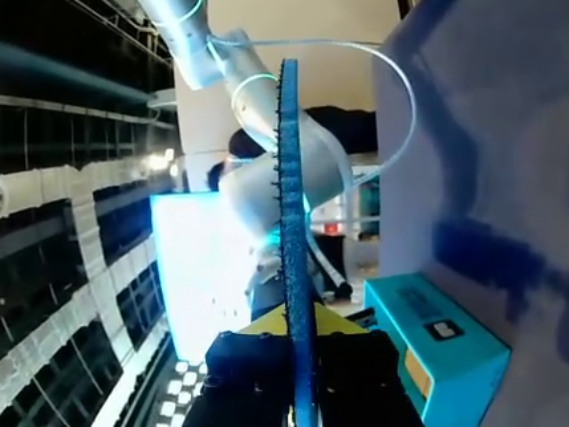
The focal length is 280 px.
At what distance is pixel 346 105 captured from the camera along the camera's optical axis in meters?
1.920

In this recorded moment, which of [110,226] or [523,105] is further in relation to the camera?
[110,226]

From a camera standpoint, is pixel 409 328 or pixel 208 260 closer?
pixel 409 328

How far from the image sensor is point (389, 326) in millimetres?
648

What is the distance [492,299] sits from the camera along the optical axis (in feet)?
1.108

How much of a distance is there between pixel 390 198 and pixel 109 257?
537.8 centimetres

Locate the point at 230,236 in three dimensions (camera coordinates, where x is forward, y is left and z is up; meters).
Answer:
(1.456, 0.286, -0.123)

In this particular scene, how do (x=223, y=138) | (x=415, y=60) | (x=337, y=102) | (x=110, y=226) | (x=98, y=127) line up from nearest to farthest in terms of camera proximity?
(x=415, y=60)
(x=337, y=102)
(x=223, y=138)
(x=98, y=127)
(x=110, y=226)

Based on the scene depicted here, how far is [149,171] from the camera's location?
5849 millimetres

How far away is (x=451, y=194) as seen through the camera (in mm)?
464

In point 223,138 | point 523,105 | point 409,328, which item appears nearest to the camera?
point 523,105

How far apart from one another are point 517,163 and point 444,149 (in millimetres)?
204

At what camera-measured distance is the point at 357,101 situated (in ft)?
6.264

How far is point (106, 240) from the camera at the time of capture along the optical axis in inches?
179.56

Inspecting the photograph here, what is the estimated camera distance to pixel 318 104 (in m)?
1.925

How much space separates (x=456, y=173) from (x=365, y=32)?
6.267 ft

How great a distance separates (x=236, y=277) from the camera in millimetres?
1474

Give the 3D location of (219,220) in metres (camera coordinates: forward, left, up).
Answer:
(1.450, 0.342, -0.040)

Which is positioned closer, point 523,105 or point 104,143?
point 523,105

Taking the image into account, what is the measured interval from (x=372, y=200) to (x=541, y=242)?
1.517m

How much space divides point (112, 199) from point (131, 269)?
5.053 ft

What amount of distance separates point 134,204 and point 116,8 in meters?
4.154

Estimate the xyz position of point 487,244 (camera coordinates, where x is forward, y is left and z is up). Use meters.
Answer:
(0.359, -0.319, -0.055)
